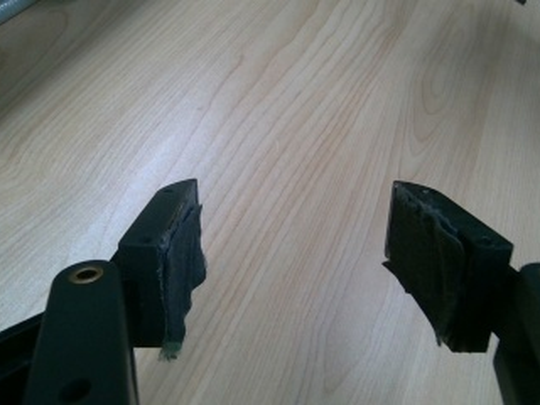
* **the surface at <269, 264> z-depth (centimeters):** 18.3
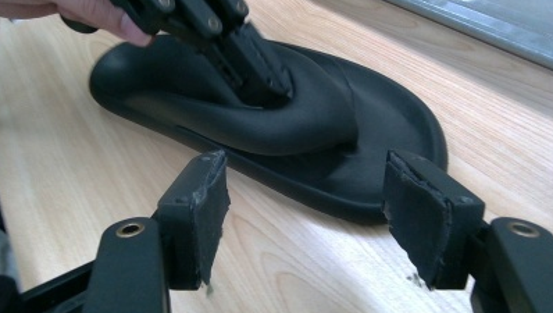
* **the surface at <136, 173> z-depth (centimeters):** 22.5
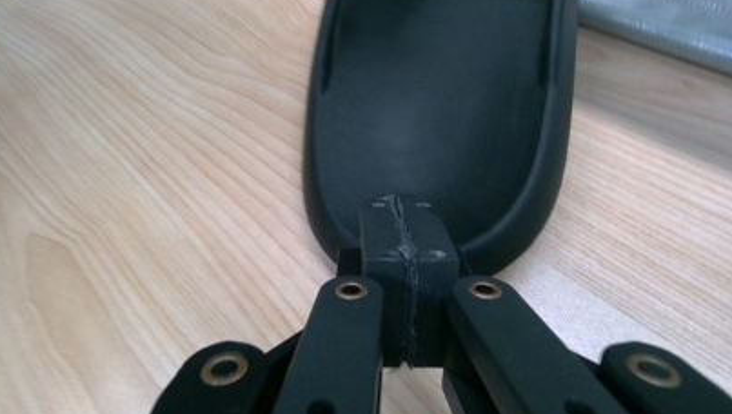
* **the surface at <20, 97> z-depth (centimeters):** 23.3
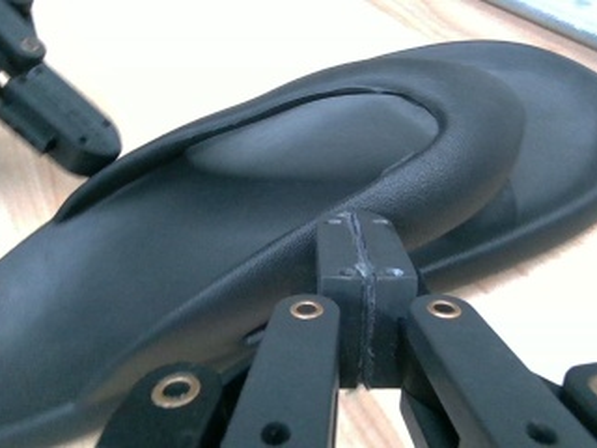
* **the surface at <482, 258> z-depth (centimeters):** 12.7
